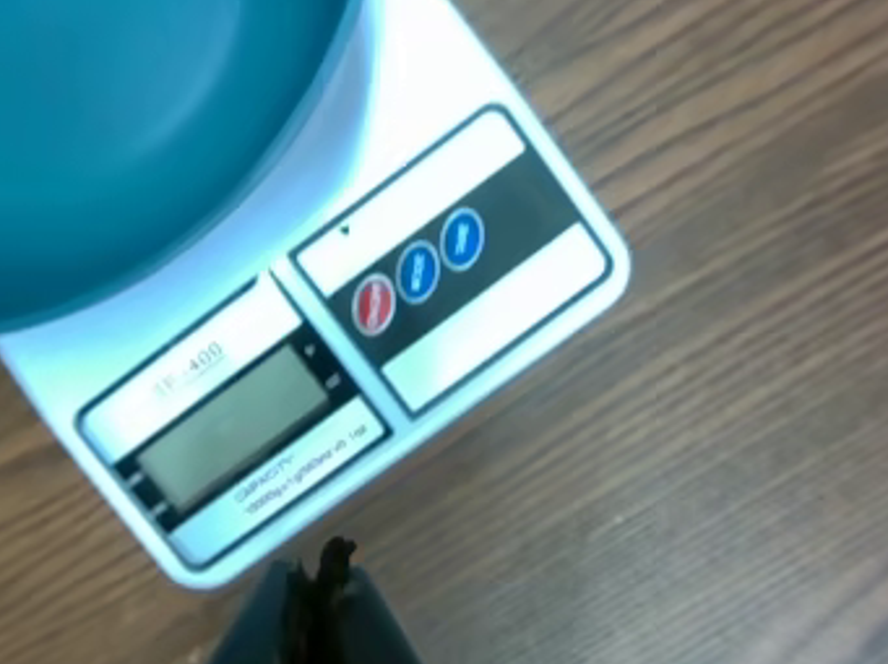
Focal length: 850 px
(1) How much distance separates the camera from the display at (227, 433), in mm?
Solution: 229 mm
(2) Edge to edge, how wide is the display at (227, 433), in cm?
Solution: 2.0 cm
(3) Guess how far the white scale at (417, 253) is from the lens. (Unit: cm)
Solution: 22.3 cm
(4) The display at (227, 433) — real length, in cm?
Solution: 5.2 cm
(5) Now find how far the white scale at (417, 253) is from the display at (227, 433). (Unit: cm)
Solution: 7.0 cm
